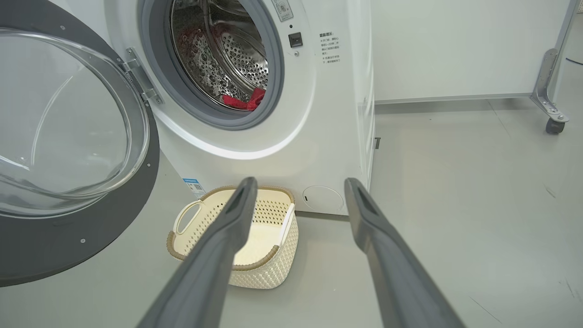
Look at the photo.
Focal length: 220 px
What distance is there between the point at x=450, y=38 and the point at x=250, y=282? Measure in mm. 937 mm.
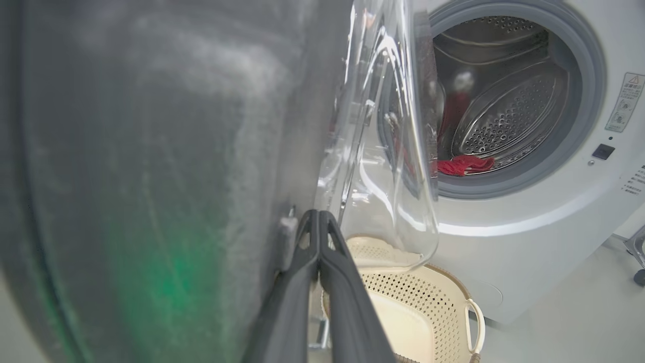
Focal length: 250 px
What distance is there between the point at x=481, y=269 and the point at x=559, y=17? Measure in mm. 441 mm.
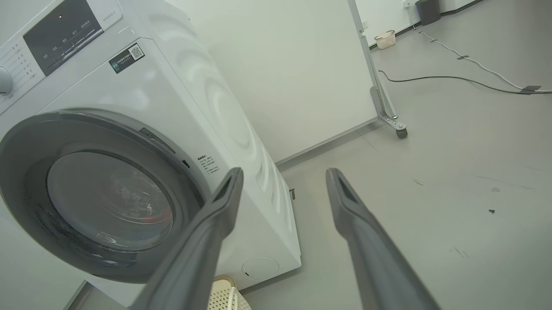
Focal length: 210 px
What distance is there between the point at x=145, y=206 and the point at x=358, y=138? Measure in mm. 949 mm.
